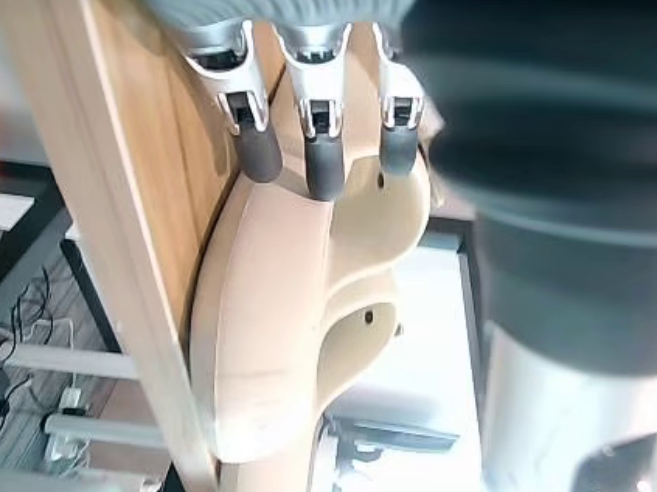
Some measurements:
1. Along the viewing direction, how far away is pixel <491, 457>?
Roughly 86 millimetres.
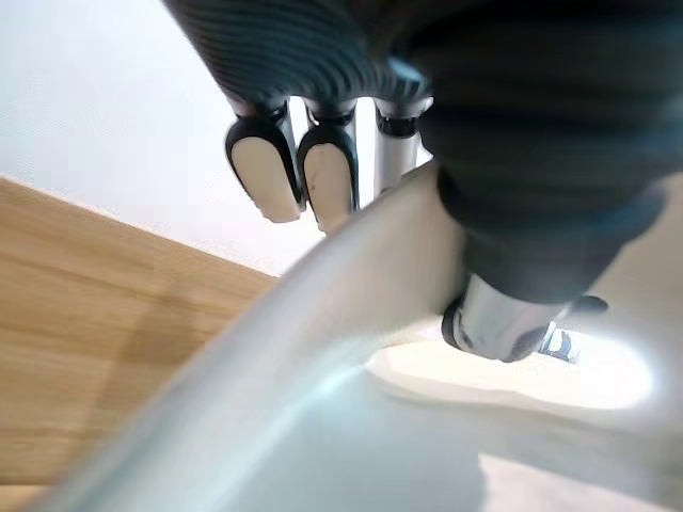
2. Along the viewing direction, how far away is pixel <279, 171>?
Roughly 100 millimetres.
